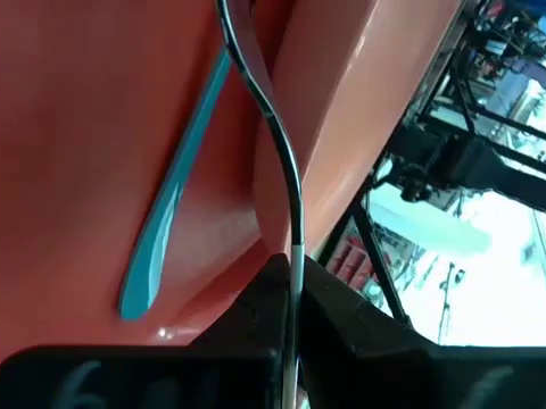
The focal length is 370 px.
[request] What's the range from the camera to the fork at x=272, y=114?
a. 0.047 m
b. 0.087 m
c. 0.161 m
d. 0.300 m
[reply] b
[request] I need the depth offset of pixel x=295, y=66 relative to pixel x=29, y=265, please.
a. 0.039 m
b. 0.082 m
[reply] a
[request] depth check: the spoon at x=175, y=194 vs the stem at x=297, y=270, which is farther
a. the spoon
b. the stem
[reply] a
